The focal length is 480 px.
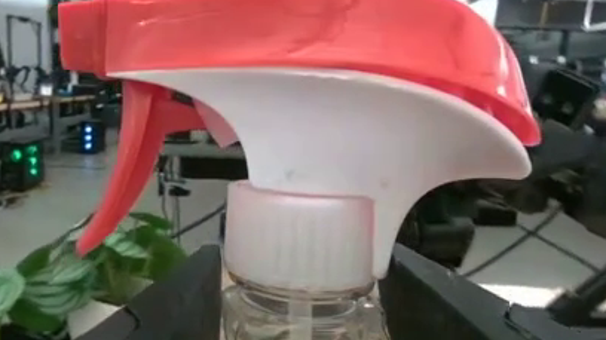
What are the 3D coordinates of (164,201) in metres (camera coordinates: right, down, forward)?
(-0.297, 0.067, 0.999)

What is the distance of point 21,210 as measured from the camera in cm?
362.3

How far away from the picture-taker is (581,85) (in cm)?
39.1

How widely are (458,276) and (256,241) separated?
0.123 ft

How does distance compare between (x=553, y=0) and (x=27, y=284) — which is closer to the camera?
(x=27, y=284)

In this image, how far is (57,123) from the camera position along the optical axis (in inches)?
204.29

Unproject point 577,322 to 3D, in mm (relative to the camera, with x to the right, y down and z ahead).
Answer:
(288, 163, 538)

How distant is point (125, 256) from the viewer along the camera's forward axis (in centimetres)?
40.5

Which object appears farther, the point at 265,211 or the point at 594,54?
the point at 594,54

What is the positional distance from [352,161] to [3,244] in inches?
137.06

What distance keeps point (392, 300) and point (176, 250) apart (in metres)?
0.396

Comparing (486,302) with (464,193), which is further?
(464,193)

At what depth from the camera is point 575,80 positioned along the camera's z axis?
1.280 ft

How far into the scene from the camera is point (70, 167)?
5.049 metres

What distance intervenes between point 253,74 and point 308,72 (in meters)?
0.010

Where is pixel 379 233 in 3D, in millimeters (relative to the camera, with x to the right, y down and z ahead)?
(15, 13, 99)

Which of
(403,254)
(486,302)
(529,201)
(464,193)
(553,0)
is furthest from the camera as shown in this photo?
(553,0)

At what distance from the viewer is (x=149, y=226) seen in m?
0.439

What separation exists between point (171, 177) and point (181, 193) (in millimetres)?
40

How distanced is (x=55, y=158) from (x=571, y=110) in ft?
18.835

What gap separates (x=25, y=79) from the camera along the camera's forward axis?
4.771m

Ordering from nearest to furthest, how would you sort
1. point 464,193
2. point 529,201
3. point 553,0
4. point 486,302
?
point 486,302 < point 529,201 < point 464,193 < point 553,0

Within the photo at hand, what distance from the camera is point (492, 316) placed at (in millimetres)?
73
